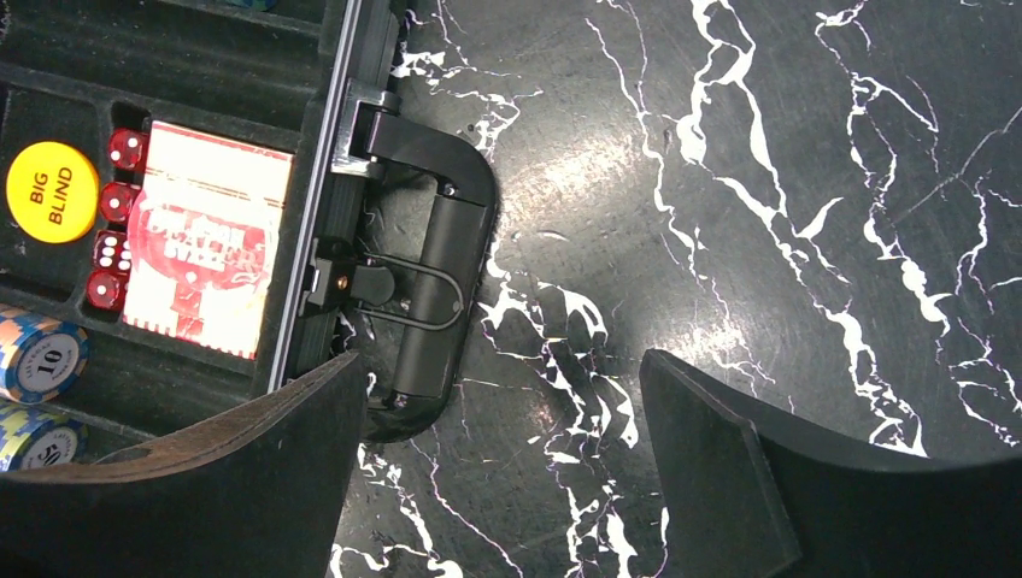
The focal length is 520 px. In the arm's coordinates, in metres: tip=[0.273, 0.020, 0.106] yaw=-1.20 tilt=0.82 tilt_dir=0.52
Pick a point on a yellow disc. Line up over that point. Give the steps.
Yellow disc: at (51, 175)
Going straight down, the gripper lands at: (536, 323)
Error right in the picture ≈ -0.235 m
Error up in the picture ≈ 0.072 m
Picture right, in the arm's axes = (cos(yaw), sin(yaw)) = (cos(-1.20), sin(-1.20)) = (0.362, -0.932)
Picture up, in the arm's axes = (-sin(yaw), cos(yaw)) = (0.932, 0.362)
Move = error right * picture right + error up * picture up = -0.235 * (0.362, -0.932) + 0.072 * (0.932, 0.362) = (-0.018, 0.245) m
Goal = tip + move = (0.273, 0.020) + (-0.018, 0.245) = (0.255, 0.265) m
Length of the move = sqrt((-0.018)^2 + 0.245^2) = 0.246 m
Lined up before moving (within 0.02 m)? 0.246 >= 0.02, so no
